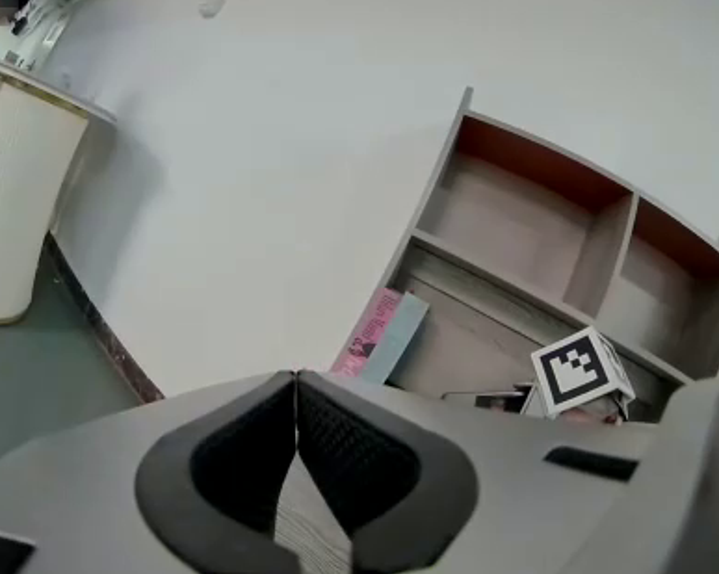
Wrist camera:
| the spot at pixel (420, 374) z-depth | 54.7 centimetres. |
| the spot at pixel (67, 394) z-depth | 55.3 centimetres. |
| the spot at pixel (236, 166) z-depth | 63.6 centimetres. |
| the spot at pixel (183, 225) z-depth | 67.1 centimetres. |
